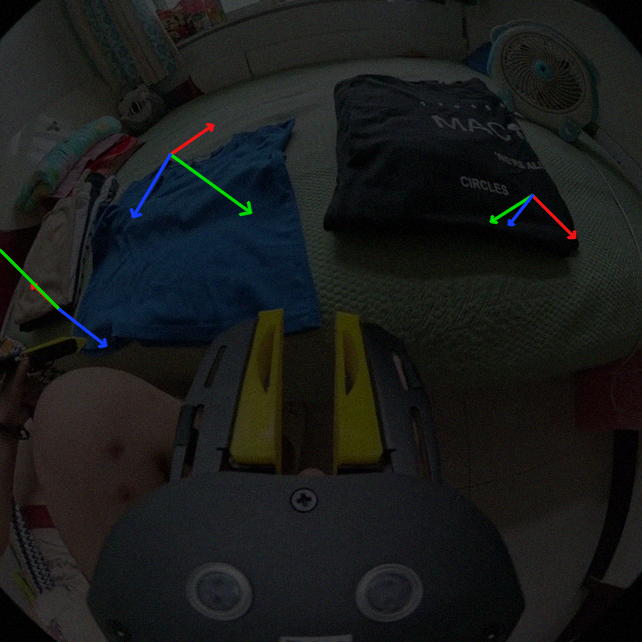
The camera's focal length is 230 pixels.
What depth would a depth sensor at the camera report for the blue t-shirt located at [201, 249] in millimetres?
about 266 millimeters
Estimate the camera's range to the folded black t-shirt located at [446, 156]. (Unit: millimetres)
about 181 millimeters
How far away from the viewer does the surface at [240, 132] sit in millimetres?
about 393 millimeters
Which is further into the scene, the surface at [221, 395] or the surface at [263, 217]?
the surface at [263, 217]
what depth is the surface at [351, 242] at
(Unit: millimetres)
about 220 millimeters
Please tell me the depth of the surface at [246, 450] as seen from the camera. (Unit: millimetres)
about 60 millimeters
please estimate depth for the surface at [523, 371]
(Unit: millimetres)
about 191 millimeters
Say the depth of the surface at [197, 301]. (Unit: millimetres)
about 241 millimeters
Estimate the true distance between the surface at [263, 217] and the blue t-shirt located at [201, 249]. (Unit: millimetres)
about 89 millimeters
